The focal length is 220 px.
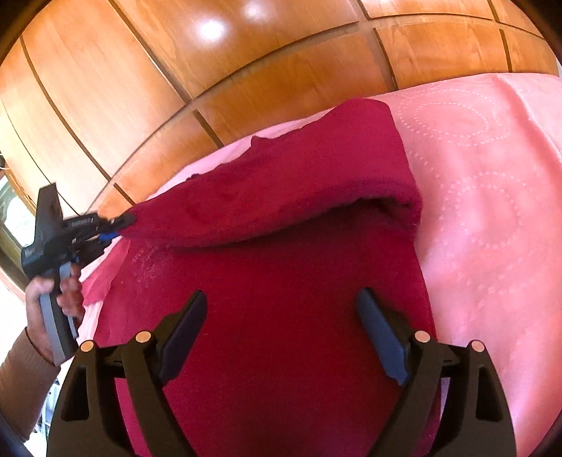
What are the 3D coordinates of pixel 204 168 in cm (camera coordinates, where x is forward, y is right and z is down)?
(42.9, -15.8, -12.7)

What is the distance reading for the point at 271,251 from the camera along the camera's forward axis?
0.17 metres

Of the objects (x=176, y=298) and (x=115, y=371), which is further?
(x=176, y=298)

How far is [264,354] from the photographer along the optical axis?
0.12 m

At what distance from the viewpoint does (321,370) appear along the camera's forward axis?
98 millimetres

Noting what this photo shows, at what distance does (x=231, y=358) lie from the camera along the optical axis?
0.406 ft

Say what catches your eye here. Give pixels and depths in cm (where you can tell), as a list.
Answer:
- pink bedspread (495, 192)
- glossy wooden wardrobe (245, 67): 32.4 cm

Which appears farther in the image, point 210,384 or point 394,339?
point 210,384

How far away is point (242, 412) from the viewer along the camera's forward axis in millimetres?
95

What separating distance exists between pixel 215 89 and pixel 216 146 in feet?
0.43

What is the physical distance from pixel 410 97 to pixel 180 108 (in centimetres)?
42.9

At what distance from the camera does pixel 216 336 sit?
0.14 meters

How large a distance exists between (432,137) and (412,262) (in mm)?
157

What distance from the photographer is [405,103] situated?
24.2 cm

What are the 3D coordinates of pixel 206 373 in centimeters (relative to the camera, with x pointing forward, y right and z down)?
(12.2, -5.1, 9.9)

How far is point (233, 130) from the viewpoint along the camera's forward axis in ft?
1.39

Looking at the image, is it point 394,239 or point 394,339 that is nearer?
point 394,339

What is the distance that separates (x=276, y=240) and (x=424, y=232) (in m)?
0.11
